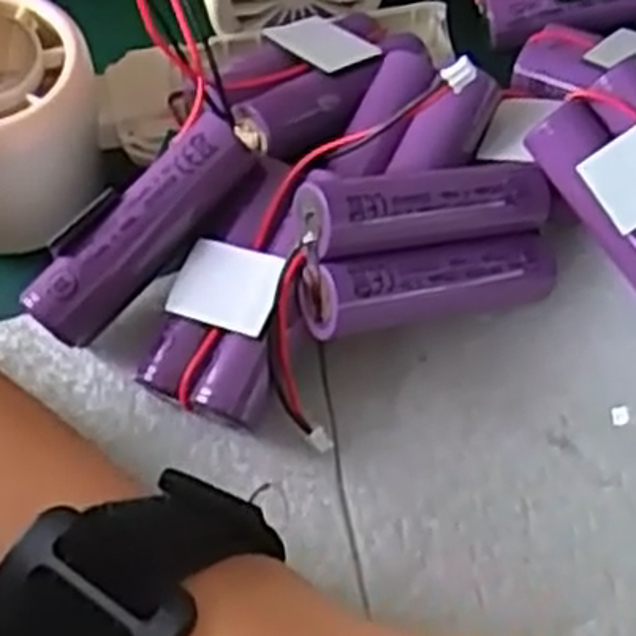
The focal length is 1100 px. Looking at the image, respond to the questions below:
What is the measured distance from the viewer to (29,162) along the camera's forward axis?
0.291m

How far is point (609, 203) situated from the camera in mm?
256

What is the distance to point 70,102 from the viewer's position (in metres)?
0.297

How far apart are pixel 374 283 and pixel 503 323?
0.051 meters

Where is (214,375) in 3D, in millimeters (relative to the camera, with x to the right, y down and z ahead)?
(-24, 13, 262)

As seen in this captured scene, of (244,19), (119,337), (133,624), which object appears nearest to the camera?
(133,624)

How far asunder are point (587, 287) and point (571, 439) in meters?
0.044

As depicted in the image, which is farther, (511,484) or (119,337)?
(119,337)

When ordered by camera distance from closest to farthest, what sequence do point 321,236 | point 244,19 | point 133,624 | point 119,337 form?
point 133,624 < point 321,236 < point 119,337 < point 244,19

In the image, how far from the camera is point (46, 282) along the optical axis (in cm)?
27.2

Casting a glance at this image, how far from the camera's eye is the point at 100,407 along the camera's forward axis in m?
0.288

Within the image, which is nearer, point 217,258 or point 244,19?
point 217,258

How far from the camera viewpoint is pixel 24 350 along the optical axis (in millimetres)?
303

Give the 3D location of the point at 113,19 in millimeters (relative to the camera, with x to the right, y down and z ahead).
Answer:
(-73, -107, 398)

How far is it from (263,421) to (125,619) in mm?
88

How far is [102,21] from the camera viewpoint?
0.397 metres

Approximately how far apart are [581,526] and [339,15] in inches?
6.80

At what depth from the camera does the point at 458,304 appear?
27.4cm

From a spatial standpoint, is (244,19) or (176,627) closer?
(176,627)

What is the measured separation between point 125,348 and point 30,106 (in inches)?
2.64

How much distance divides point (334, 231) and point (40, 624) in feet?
0.337

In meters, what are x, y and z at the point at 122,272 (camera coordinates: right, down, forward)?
(-0.047, -0.011, 0.275)

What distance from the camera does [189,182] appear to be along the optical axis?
0.894ft
